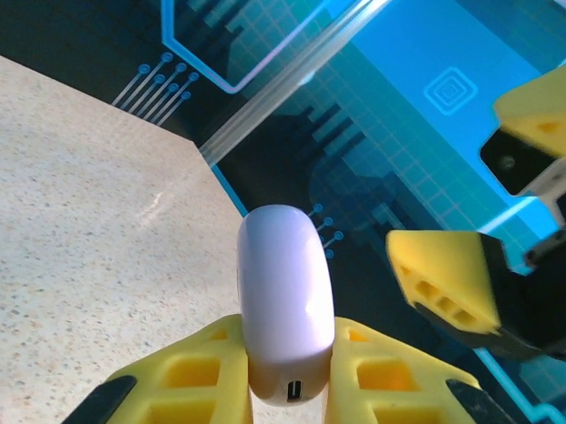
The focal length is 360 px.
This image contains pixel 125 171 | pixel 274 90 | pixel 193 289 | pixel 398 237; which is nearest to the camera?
pixel 398 237

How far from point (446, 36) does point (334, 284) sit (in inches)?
21.21

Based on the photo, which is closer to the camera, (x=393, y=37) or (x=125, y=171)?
(x=125, y=171)

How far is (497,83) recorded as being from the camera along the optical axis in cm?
64.4

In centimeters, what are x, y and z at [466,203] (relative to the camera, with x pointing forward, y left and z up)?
(64.8, -33.7, 1.6)

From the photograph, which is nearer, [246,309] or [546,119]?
[246,309]

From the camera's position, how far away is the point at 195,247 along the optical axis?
513mm

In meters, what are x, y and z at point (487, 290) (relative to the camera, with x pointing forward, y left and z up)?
(0.176, -0.102, -0.039)

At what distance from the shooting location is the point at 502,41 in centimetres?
64.7

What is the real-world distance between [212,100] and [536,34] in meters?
0.62

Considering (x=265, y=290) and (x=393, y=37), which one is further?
(x=393, y=37)

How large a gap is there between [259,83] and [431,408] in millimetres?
794

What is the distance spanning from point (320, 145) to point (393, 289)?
0.33 meters

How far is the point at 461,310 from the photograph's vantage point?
0.17 metres

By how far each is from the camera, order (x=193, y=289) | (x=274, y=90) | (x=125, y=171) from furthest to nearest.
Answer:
(x=274, y=90), (x=125, y=171), (x=193, y=289)

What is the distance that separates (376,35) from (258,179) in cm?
40.1

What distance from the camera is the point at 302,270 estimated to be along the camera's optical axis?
0.07 meters

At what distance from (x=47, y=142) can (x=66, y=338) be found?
0.25 m

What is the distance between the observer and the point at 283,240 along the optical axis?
0.08 metres

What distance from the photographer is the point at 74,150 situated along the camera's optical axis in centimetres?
43.6

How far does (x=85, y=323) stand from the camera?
0.29 metres

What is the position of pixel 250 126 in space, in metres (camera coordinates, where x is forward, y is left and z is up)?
(0.820, 0.076, 0.199)

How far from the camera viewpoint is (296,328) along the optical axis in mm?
68
